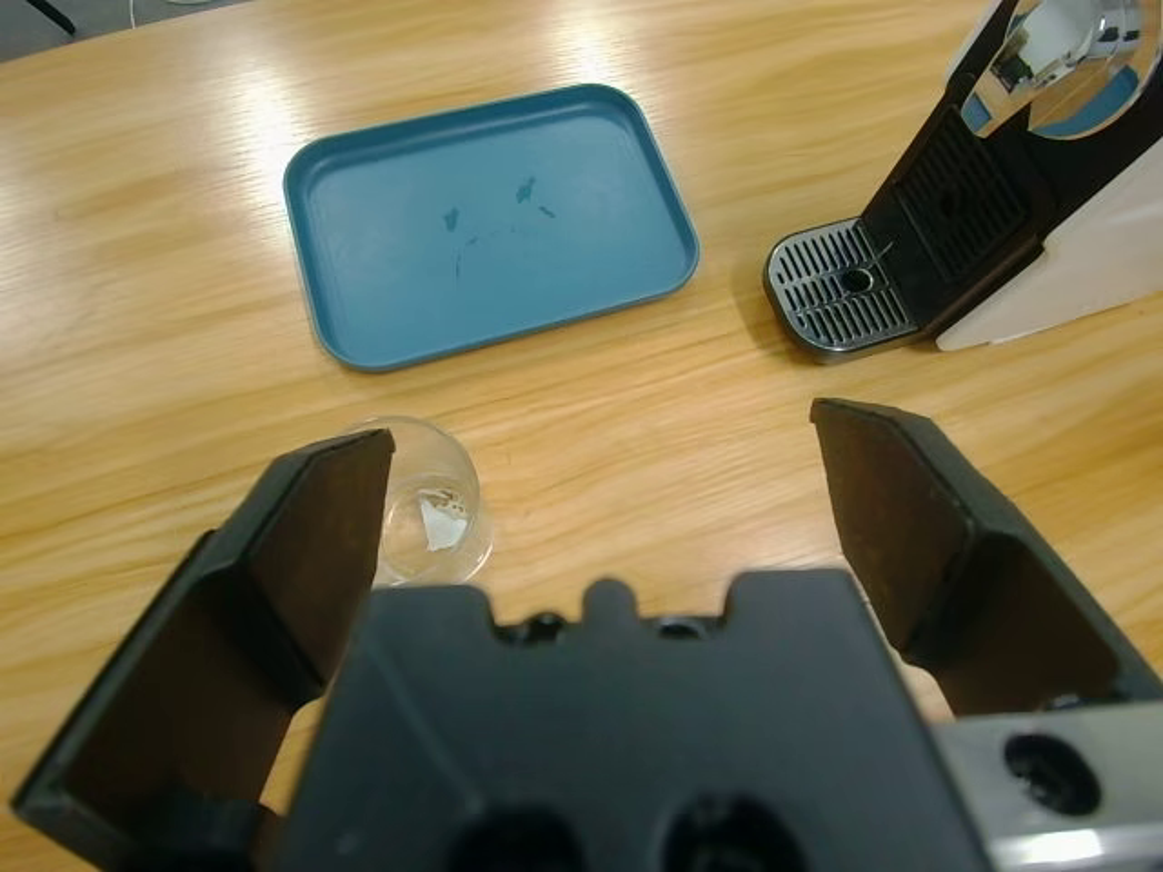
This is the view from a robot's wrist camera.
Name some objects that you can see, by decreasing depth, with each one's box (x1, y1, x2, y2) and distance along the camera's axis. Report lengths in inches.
blue tray: [283, 85, 698, 371]; 13.5 in
clear glass cup: [349, 416, 492, 585]; 11.5 in
black coffee machine: [765, 0, 1163, 360]; 9.2 in

